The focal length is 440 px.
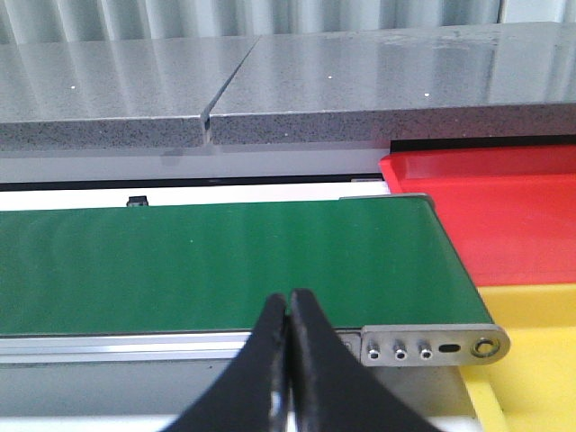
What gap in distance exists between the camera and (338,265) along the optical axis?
300 millimetres

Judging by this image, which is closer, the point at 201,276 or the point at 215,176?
the point at 201,276

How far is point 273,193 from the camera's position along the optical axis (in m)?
0.547

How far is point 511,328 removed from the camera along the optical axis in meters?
0.332

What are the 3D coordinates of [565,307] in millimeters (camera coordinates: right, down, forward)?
(206, 75, 328)

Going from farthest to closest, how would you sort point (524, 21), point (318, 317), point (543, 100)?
point (524, 21) → point (543, 100) → point (318, 317)

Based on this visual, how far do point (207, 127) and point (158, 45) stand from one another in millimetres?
541

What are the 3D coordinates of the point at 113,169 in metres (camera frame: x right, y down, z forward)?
(-0.221, -0.046, 0.573)

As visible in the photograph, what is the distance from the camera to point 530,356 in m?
0.312

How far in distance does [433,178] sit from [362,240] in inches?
10.36

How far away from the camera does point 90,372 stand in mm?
267

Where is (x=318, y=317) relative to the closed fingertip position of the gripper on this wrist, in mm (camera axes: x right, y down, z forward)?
(4, -7, -17)

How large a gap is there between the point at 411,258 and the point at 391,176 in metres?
0.216

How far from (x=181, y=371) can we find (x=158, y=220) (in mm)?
138

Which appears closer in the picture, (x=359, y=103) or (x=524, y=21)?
(x=359, y=103)

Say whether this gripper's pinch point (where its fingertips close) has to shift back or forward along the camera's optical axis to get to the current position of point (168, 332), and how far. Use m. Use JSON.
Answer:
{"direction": "forward", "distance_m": 0.139}

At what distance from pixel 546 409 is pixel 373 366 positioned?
0.387ft

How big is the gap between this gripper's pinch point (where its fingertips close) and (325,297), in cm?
16.0

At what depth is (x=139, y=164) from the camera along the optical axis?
56.7 cm

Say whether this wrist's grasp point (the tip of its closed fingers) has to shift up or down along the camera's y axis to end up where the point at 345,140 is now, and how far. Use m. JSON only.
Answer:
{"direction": "up", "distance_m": 0.109}

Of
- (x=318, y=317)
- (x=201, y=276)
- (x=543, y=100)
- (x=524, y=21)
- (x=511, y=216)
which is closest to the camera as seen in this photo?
(x=318, y=317)

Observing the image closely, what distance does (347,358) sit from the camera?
0.268ft

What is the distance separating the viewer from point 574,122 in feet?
1.643

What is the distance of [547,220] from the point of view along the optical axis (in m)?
0.461

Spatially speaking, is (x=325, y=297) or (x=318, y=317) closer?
(x=318, y=317)

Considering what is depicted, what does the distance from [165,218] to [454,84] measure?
1.381 ft

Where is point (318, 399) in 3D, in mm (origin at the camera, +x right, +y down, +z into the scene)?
(5, 30, 69)
